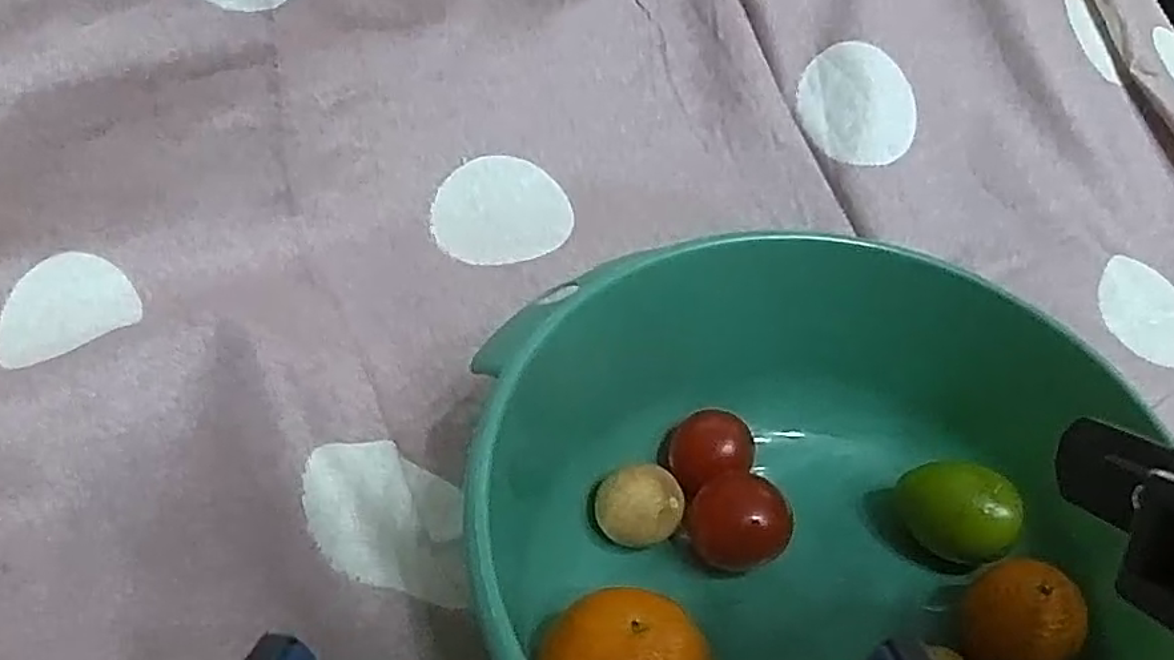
the small yellow-brown round fruit at (638, 507) width, estimated (inches): 1
viewer distance to the small yellow-brown round fruit at (638, 507) (inches): 10
straight-line distance the green bowl at (867, 363) to the bigger red tomato at (742, 526) (inches): 3
